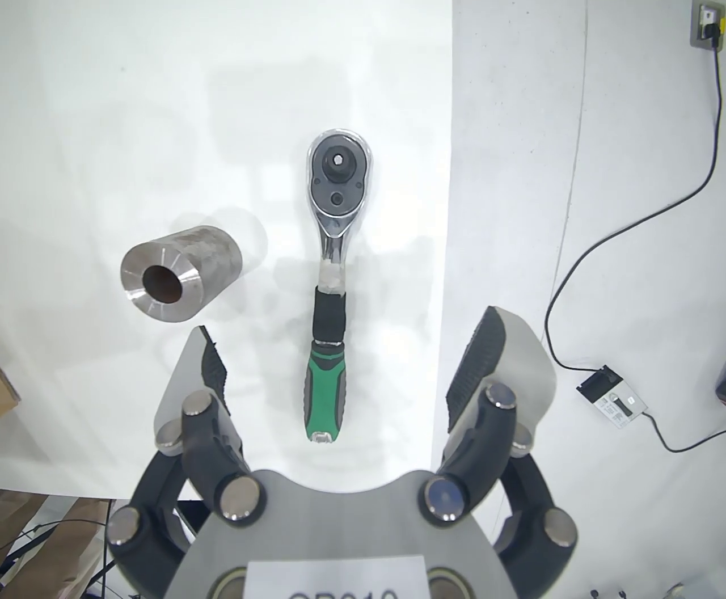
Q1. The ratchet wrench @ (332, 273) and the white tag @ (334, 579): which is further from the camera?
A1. The ratchet wrench

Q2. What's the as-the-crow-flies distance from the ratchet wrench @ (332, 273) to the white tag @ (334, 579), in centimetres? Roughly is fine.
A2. 13 centimetres

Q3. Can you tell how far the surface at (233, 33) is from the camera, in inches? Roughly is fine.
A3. 5 inches

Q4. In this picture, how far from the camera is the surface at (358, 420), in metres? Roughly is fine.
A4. 0.23 metres

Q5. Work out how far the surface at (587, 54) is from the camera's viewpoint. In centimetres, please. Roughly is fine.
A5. 58 centimetres

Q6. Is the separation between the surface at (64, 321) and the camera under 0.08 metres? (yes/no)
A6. No

